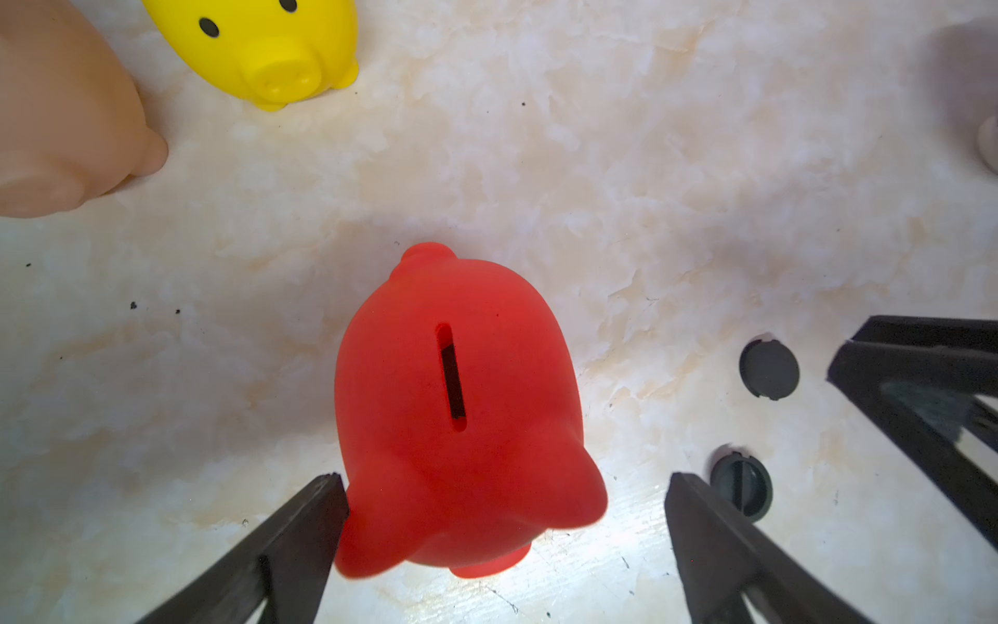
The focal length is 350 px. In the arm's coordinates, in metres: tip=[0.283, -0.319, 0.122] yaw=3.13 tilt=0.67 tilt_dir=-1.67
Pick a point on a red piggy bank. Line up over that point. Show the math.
Red piggy bank: pixel (458, 410)
Spot straight below the gripper: (501, 494)
Error right in the image: about -0.013 m
Error up in the image: about 0.020 m
Image right, in the arm's axes = (cos(yaw), sin(yaw)) = (cos(3.13), sin(3.13)) = (-1.000, 0.012)
Image up, in the arm's axes = (-sin(yaw), cos(yaw)) = (-0.012, -1.000)
Move = error right * image right + error up * image up = -0.013 * (-1.000, 0.012) + 0.020 * (-0.012, -1.000) = (0.013, -0.020) m
Target = tip + move = (0.283, -0.319) + (0.013, -0.020) = (0.296, -0.339) m
Length of the move = sqrt(0.013^2 + (-0.020)^2) = 0.024 m
Already lined up (within 0.02 m)? 0.024 >= 0.02, so no
